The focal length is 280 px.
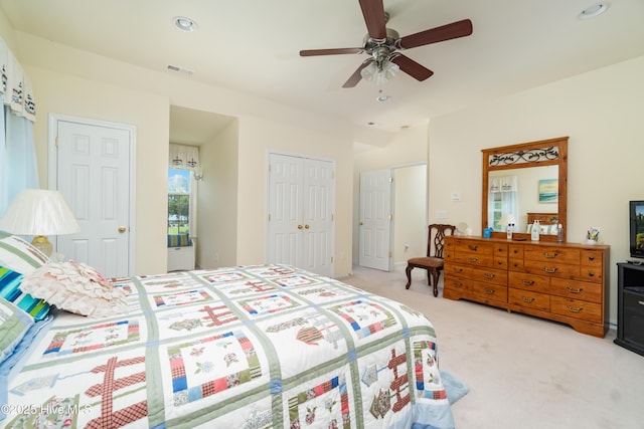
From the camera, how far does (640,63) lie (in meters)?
2.73

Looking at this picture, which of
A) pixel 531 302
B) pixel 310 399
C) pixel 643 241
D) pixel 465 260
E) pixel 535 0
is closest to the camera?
pixel 310 399

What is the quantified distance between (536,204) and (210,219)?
489cm

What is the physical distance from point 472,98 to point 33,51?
496cm

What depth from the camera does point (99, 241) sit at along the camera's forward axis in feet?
9.98

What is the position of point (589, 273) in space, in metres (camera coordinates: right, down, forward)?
(2.58, 0.57, 2.69)

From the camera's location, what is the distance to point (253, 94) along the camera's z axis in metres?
3.85

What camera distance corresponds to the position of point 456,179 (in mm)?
4242

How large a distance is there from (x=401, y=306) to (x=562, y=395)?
1.34m

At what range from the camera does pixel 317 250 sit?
462 cm

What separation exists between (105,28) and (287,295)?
289cm

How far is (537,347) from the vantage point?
244cm

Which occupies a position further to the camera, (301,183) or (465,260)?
(301,183)

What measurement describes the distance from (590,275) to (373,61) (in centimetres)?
287

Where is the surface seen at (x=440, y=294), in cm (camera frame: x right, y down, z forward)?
(168, 115, 397)

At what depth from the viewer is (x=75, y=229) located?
2.15 meters

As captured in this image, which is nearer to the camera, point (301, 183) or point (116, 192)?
point (116, 192)

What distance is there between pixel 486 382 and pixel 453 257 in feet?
6.63

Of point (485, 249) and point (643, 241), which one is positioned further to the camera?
point (485, 249)

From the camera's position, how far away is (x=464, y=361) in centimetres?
220

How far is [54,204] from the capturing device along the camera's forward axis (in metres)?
2.03

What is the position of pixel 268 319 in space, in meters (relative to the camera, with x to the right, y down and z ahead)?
(-0.23, 0.46, 1.21)

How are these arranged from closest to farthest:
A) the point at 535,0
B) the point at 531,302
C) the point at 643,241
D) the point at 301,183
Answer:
the point at 535,0 → the point at 643,241 → the point at 531,302 → the point at 301,183
